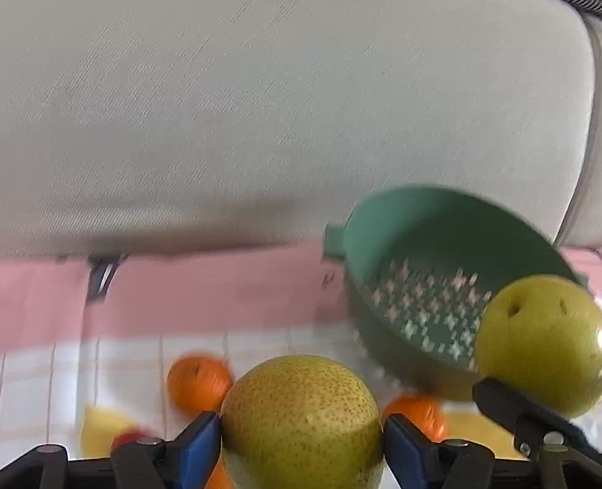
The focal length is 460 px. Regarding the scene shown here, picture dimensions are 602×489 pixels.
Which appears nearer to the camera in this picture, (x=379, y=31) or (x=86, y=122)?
(x=86, y=122)

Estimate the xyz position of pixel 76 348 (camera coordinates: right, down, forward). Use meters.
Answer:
(-0.172, 0.074, 0.310)

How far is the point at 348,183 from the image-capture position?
17.20 inches

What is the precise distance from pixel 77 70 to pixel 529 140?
18.14 inches

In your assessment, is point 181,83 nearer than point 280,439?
No

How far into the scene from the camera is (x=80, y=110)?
0.352 meters

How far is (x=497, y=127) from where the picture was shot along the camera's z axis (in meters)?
0.445

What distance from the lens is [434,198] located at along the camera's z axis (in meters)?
0.388

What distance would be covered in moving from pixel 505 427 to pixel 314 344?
0.687 ft

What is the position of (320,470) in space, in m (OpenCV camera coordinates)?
(0.005, 0.063, 0.116)

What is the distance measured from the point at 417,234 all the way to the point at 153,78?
0.884 ft

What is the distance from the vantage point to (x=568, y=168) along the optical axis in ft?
1.606

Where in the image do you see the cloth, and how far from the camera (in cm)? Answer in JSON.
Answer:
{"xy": [0, 387], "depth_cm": 28.1}

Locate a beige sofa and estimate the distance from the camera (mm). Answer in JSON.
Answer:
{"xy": [213, 106], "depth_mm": 379}

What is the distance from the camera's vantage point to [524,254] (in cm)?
37.4

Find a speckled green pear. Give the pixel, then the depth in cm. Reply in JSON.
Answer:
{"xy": [301, 444], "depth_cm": 11.9}

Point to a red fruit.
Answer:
(132, 436)

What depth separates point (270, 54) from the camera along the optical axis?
1.225 ft

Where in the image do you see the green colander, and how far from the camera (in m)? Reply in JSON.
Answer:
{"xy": [419, 272], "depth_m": 0.417}

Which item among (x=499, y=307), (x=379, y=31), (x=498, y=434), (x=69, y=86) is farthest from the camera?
(x=379, y=31)

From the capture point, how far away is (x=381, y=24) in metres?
0.385

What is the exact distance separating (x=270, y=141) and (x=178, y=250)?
13.5 centimetres
